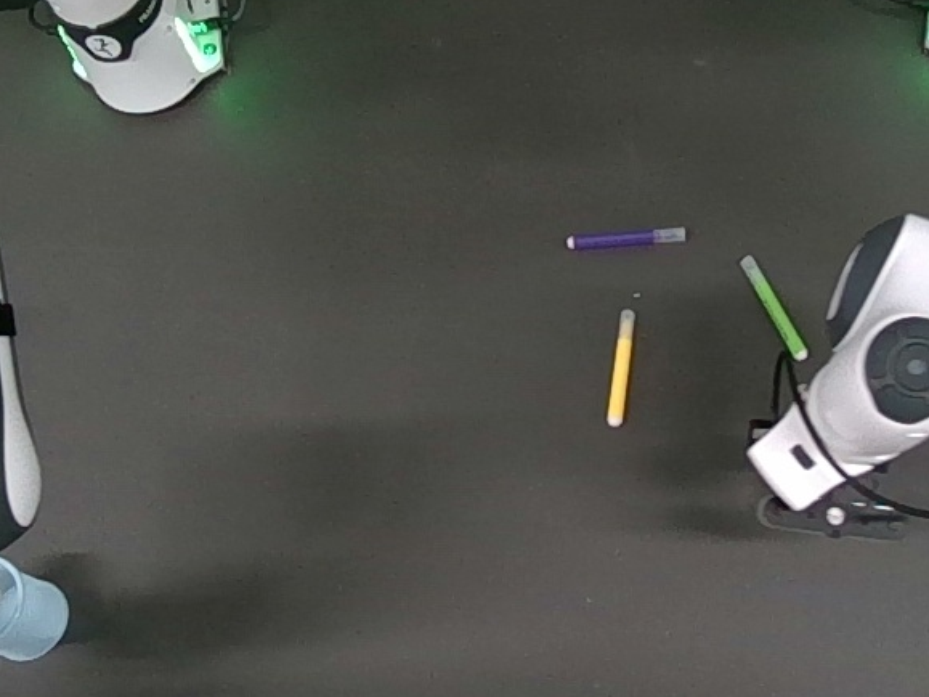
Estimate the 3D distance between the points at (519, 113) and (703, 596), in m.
0.601
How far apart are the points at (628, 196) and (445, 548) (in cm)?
45.1
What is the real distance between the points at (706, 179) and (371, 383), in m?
0.448
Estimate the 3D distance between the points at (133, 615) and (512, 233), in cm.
57.1
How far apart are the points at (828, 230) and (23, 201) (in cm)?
93.5
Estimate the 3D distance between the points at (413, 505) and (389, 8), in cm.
63.8
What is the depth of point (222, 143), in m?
1.246
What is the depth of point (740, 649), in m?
1.021
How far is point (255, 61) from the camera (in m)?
1.289
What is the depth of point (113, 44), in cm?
116.2
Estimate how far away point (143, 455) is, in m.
1.111
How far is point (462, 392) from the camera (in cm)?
112.7
